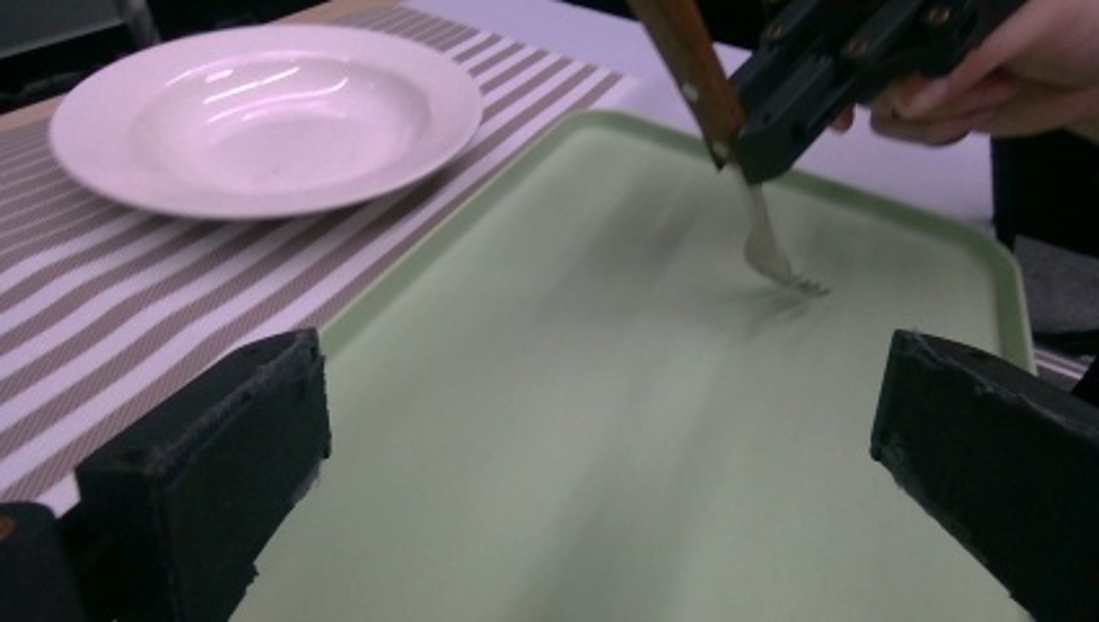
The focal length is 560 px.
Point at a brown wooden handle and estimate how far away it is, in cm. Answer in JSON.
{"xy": [719, 115], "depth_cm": 17.5}
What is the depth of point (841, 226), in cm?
32.0
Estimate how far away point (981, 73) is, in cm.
18.7
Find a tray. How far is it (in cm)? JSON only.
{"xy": [600, 465], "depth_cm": 20.2}
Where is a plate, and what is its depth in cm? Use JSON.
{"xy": [257, 123], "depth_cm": 33.4}
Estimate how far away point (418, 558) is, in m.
0.174
